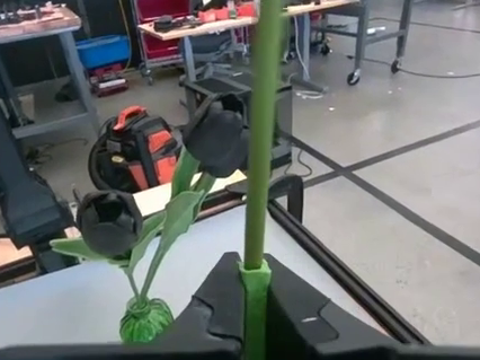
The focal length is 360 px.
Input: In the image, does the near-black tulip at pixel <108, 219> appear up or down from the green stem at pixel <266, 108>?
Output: Down
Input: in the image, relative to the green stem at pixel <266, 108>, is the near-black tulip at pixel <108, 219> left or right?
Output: Left
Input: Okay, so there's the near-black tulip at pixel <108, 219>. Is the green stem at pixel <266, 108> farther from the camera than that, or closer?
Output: Closer
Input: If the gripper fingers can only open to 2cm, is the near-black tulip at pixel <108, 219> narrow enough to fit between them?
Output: No
